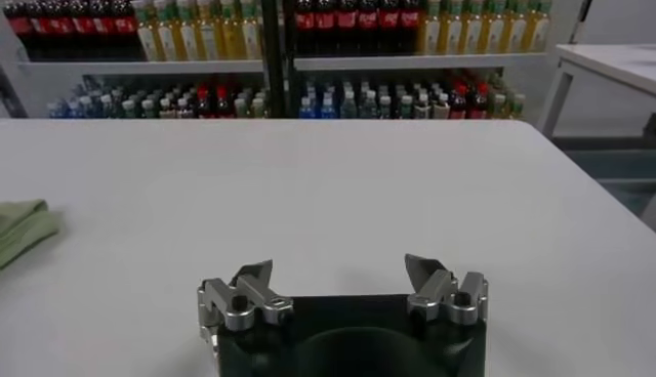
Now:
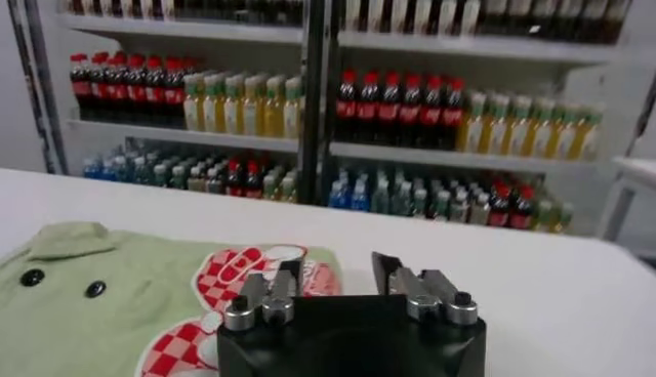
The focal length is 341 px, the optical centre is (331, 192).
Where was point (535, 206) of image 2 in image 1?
[490, 100]
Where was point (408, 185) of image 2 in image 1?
[373, 93]
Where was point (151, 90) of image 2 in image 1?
[99, 21]
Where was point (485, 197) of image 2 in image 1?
[445, 96]
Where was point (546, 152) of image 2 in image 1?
[500, 46]
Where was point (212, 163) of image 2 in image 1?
[180, 93]
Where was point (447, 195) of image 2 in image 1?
[410, 98]
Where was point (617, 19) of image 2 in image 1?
out of view
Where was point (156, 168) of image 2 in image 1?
[124, 104]
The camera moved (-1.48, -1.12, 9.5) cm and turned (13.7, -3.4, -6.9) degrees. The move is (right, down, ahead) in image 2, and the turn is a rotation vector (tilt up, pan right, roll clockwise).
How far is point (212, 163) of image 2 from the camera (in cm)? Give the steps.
In image 1: (180, 93)
Lens distortion: small
Without the rotation = (180, 93) rotated by (-13.7, 3.4, 6.9) degrees = (217, 163)
Shift in x = 217 - 212 = 5 px, too small to triangulate
Depth: about 137.1 cm
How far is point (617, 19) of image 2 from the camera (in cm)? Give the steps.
In image 1: out of view, so can't triangulate
Depth: about 100.5 cm
